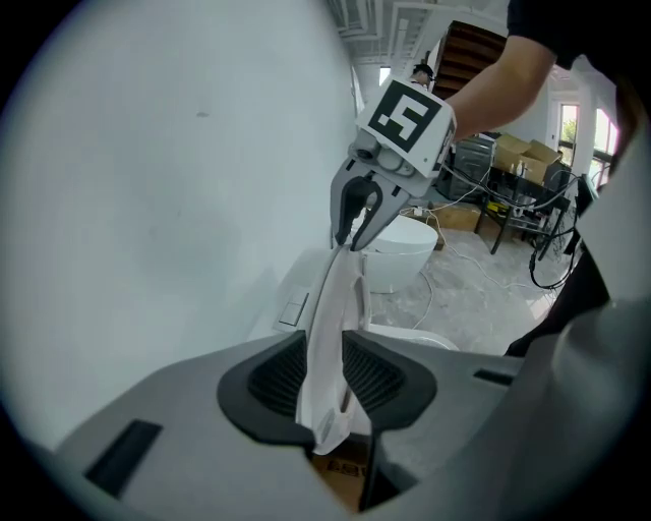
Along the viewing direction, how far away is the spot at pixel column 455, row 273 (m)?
From the viewpoint of this photo, the spot at pixel column 455, row 273 is 1.094 metres away.

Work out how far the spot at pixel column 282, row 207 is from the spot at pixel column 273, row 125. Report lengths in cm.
The distance from the spot at pixel column 282, row 207 to the spot at pixel column 273, row 125 is 24.4 centimetres.

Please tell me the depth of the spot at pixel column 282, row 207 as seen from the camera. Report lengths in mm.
The spot at pixel column 282, row 207 has a depth from the camera of 446 millimetres.

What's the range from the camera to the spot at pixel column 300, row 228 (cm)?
The camera is separated from the spot at pixel column 300, row 228 by 57.4 centimetres.

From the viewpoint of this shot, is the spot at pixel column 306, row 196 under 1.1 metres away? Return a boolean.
true

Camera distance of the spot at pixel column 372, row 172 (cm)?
The spot at pixel column 372, row 172 is at a depth of 17.3 centimetres.

